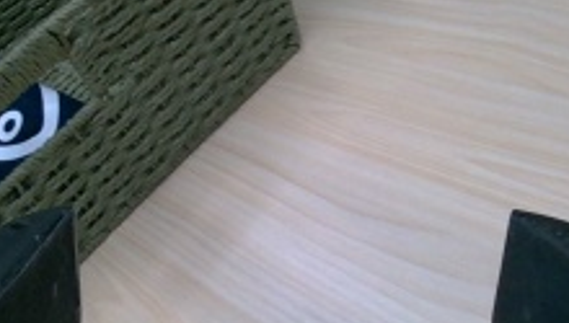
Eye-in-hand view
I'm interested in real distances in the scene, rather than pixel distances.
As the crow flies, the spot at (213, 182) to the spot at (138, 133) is 0.053 meters.
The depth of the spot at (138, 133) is 0.314 meters.
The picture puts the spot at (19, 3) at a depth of 0.488 meters.
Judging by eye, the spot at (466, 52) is 0.361 meters from the camera.
